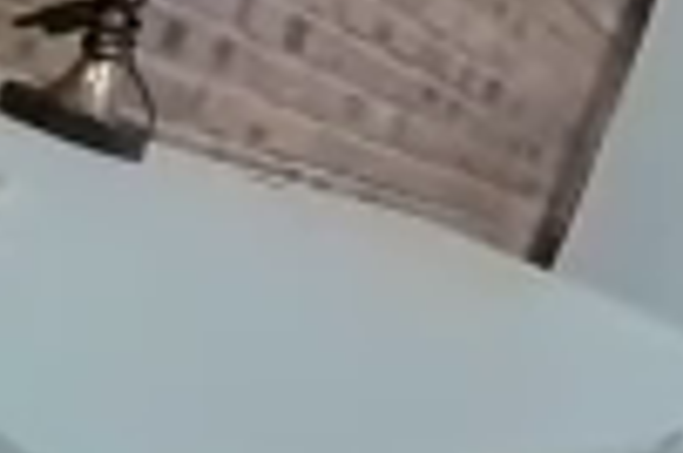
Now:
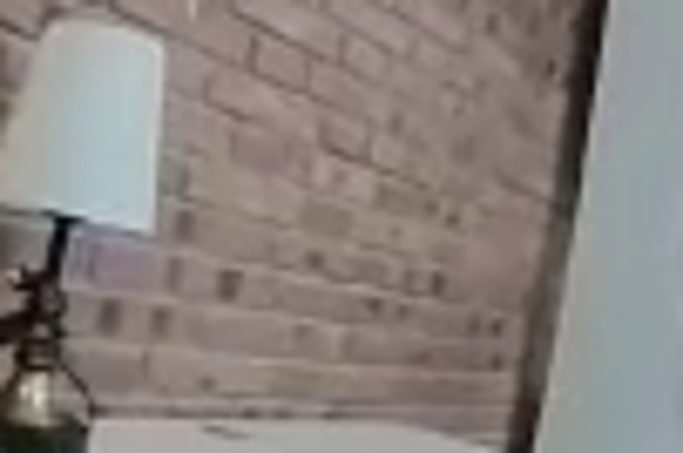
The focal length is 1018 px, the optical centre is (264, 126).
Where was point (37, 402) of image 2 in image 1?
[98, 92]
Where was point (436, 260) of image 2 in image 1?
[495, 65]
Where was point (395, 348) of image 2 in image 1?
[440, 145]
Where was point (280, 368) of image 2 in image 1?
[328, 135]
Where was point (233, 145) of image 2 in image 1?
out of view
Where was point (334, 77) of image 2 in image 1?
out of view
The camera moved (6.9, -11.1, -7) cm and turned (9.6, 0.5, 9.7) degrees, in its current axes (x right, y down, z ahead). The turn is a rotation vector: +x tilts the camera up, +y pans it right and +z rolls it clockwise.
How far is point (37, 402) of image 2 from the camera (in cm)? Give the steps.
Same point in image 1: (98, 92)
Lens distortion: too large to triangulate
Depth by eye ≈ 87.5 cm
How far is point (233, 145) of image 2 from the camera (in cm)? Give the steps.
Same point in image 1: out of view, so can't triangulate
Depth by eye ≈ 125.3 cm
